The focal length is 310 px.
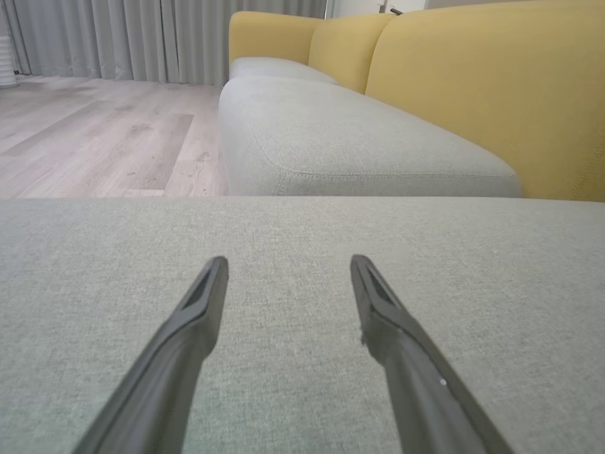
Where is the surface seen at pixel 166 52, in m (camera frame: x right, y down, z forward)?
(-1.313, -1.680, 2.936)

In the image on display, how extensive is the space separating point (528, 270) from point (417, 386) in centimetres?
21.9

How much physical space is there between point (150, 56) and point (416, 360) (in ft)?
11.865

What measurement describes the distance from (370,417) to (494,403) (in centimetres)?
5.9

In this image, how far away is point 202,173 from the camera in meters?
1.237

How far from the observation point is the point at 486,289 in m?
0.203

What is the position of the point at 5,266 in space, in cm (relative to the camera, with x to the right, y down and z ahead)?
(-18.4, 2.4, 17.6)

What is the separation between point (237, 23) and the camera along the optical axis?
7.642ft

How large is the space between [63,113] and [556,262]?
232.5 cm

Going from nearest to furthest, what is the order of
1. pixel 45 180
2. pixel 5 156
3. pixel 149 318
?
pixel 149 318 → pixel 45 180 → pixel 5 156

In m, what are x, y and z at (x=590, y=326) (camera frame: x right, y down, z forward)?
(0.174, 0.060, 0.184)

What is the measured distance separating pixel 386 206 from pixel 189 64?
11.007 feet

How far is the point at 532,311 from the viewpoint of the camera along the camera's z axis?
0.621ft

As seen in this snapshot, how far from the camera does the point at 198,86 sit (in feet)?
10.051

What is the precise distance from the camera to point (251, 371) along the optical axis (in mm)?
134

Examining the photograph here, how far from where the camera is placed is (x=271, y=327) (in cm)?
15.6

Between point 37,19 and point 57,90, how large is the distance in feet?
3.081

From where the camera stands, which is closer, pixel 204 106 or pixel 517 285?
pixel 517 285

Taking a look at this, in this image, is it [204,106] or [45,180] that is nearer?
[45,180]

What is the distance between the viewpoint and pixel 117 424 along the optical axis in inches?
1.99

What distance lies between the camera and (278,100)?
830 mm

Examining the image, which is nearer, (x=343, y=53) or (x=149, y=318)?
(x=149, y=318)

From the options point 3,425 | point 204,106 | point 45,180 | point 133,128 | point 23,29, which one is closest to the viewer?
point 3,425
